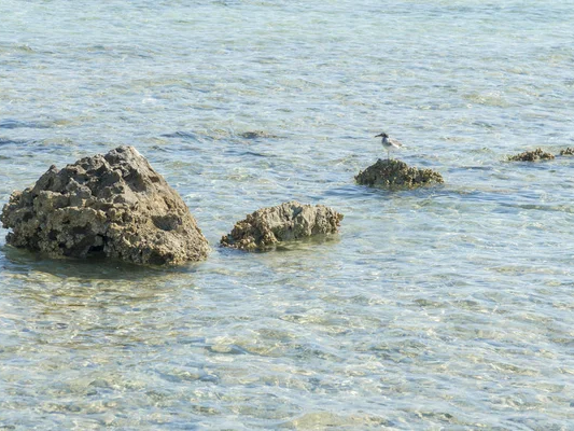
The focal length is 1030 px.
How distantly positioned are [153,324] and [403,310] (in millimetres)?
2508

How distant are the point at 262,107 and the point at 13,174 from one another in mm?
6181

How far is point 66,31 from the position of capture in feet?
86.6

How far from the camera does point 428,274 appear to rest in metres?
11.4

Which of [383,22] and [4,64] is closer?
[4,64]

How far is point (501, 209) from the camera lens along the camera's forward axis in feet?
46.0

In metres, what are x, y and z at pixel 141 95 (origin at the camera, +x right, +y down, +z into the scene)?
(-2.88, -2.38, 20.28)

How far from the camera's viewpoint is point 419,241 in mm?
12689

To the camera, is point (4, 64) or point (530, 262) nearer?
point (530, 262)

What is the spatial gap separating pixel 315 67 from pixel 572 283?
1328cm

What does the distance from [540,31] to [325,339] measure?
21.9 m

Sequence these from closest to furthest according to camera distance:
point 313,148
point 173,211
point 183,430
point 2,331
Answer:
1. point 183,430
2. point 2,331
3. point 173,211
4. point 313,148

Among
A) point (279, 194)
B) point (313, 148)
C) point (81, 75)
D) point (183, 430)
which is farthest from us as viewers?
point (81, 75)

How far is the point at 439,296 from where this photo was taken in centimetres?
1070

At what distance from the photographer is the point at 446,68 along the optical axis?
2388 cm

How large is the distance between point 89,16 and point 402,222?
17.9m

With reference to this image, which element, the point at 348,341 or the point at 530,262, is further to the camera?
the point at 530,262

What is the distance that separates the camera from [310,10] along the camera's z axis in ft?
104

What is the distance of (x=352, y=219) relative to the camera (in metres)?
13.6

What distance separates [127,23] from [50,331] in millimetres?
19965

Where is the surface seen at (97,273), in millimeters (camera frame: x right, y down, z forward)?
(-2035, 619, 10996)

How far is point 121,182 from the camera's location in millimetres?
11583

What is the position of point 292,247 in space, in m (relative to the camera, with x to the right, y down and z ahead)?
(0.06, 0.38, 12.28)
